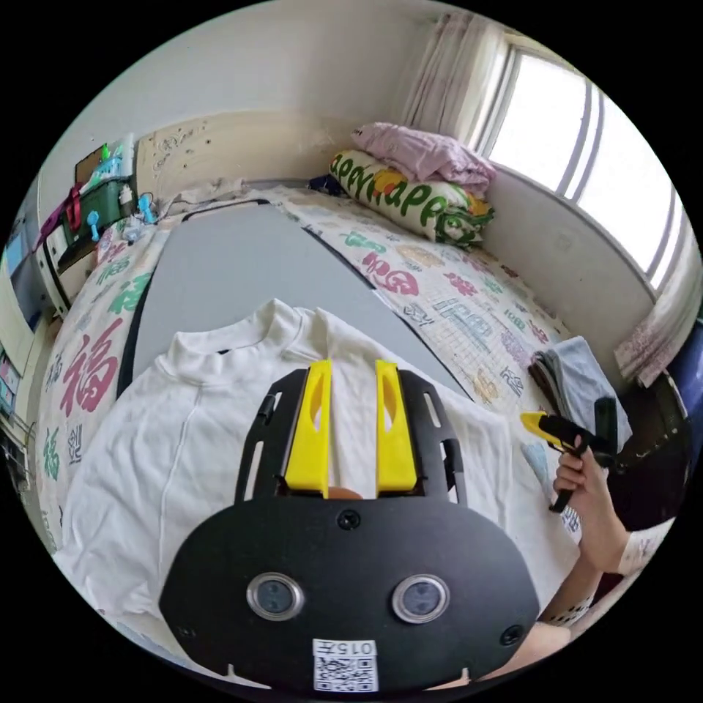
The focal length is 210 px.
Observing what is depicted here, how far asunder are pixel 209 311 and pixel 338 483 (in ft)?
1.679

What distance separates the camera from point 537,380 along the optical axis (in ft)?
1.931

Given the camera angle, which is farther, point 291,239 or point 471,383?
point 291,239

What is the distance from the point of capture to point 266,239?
761 millimetres

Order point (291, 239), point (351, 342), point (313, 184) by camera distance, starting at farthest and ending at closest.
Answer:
1. point (313, 184)
2. point (291, 239)
3. point (351, 342)

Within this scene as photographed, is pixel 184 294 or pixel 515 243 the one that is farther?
pixel 515 243

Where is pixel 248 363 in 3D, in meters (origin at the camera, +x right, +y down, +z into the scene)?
(-0.208, 0.010, 0.377)

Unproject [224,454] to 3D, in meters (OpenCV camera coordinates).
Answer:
(-0.211, 0.156, 0.276)

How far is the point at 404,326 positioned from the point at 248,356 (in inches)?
15.97

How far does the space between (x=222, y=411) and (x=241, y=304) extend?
30.6 centimetres

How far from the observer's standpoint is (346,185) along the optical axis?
1.549 m

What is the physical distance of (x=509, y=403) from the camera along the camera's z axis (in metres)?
0.496

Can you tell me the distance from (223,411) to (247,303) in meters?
0.312

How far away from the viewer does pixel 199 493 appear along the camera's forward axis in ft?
0.755

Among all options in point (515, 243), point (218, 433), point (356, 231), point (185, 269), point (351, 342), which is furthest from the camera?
point (515, 243)

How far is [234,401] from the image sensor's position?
0.329m

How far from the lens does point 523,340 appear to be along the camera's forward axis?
75.6 cm

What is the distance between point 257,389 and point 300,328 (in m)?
0.167

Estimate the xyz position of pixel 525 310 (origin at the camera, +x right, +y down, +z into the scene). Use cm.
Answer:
(108.5, -30.5, 101.4)

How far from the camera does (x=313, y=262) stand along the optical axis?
0.684 meters

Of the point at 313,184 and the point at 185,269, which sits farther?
the point at 313,184

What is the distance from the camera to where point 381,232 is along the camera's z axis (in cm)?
112.3

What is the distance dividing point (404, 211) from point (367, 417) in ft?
4.769
